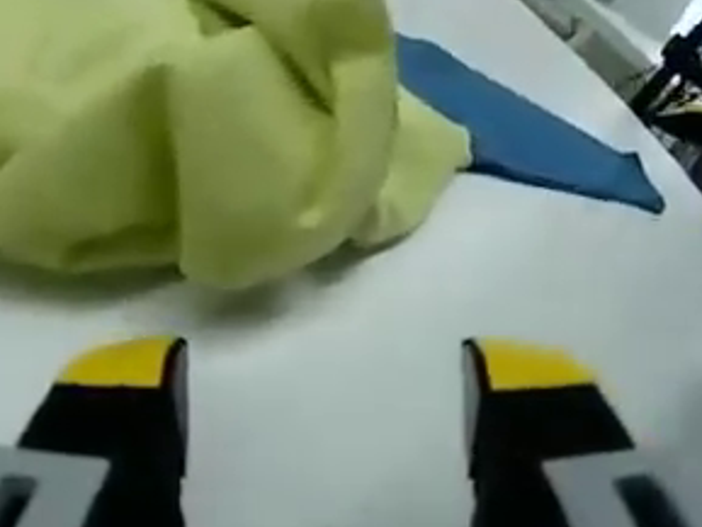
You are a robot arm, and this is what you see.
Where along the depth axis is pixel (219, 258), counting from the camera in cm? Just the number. 14
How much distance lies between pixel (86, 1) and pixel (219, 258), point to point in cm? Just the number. 15
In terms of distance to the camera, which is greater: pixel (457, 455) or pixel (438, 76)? pixel (438, 76)
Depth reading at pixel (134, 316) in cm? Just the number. 14
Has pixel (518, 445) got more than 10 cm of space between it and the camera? No
